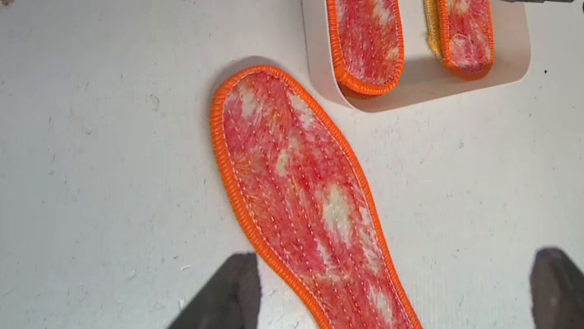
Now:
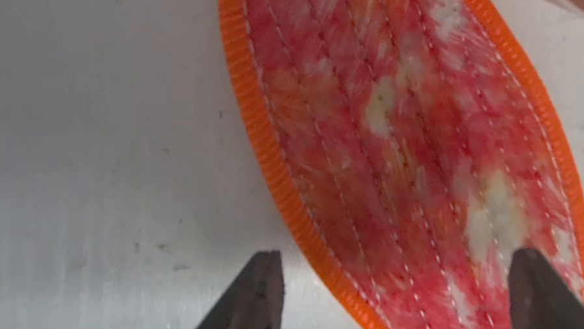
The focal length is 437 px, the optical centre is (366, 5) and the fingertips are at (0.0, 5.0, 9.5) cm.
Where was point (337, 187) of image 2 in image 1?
[266, 204]
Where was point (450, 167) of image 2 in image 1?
[313, 187]
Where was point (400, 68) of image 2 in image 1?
[289, 144]
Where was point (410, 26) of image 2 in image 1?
[291, 125]
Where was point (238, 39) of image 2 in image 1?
[220, 141]
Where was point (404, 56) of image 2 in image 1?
[290, 139]
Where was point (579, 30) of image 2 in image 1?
[359, 117]
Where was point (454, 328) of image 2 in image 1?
[322, 267]
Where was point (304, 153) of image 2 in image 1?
[250, 190]
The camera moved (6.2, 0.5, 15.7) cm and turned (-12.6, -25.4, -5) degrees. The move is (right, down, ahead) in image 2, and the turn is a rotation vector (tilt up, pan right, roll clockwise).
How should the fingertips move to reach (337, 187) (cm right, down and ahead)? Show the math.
Match in image 1: (266, 204)
Lens distortion: small
Corrected for the turn = (266, 204) rotated by (12.6, 25.4, 5) degrees = (452, 94)
Shift in x = 452 - 337 = 115 px
Pixels from centre = 452 - 366 = 86 px
Depth = (focal length * move right - pixels from centre * move ahead) / shift = (437 * 6.2 - 86 * 15.7) / 115 = (2709.4 - 1350.2) / 115 = 1359.2 / 115 = 11.8 cm
Right of the camera ≈ -0.8 cm
Down from the camera ≈ 4.6 cm
From the fingertips = (right, down, depth) - fingertips = (-0.8, 4.6, 11.8) - (0.0, 5.0, 9.5) = (-0.8, -0.4, 2.3) cm
Between the fingers? no
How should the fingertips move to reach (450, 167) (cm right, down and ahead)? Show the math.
Match in image 1: (313, 187)
Lens distortion: small, but non-square pixels can throw off triangulation
Depth ≈ 11.6 cm
Right of the camera ≈ 2.2 cm
Down from the camera ≈ 4.0 cm
From the fingertips = (right, down, depth) - fingertips = (2.2, 4.0, 11.6) - (0.0, 5.0, 9.5) = (2.2, -1.0, 2.1) cm
Between the fingers? no
